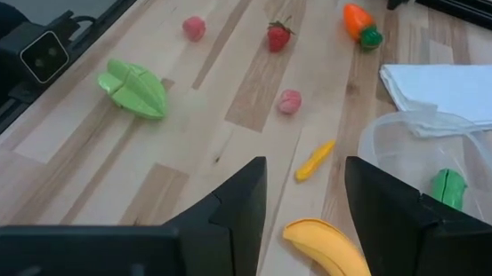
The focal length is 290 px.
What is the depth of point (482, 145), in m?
0.395
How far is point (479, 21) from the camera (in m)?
0.568
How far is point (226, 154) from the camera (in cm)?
30.8
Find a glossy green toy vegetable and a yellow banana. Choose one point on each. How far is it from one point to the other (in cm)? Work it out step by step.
Glossy green toy vegetable: at (133, 86), depth ~ 28.8 cm
Yellow banana: at (315, 236), depth ~ 25.9 cm
Gap across the image ~ 22.6 cm
Depth gap = 28.8 - 25.9 = 2.9 cm
Distance = sqrt(gap across the image**2 + depth gap**2) = sqrt(22.6**2 + 2.9**2) = 22.8 cm
